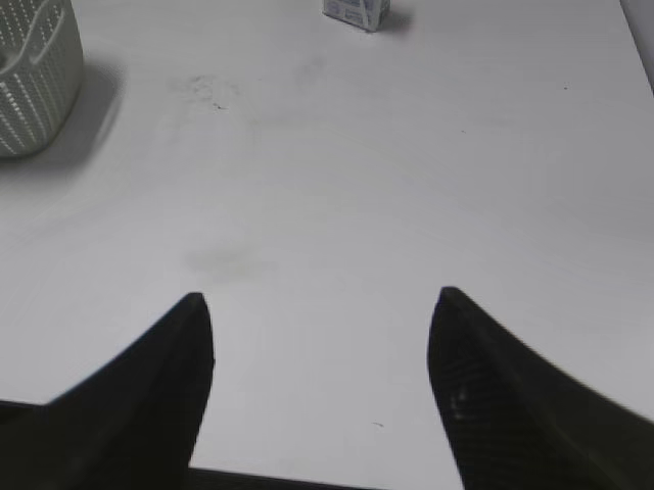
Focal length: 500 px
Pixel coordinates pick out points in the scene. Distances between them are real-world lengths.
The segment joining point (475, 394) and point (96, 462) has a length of 6.4cm.
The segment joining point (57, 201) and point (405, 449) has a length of 30.8cm.
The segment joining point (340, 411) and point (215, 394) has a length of 7.9cm.
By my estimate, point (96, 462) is 6.2cm from the camera.
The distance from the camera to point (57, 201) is 38.7cm.
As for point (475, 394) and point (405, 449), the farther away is point (405, 449).
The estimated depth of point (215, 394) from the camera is 31.5cm.
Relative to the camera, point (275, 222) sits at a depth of 38.4cm.
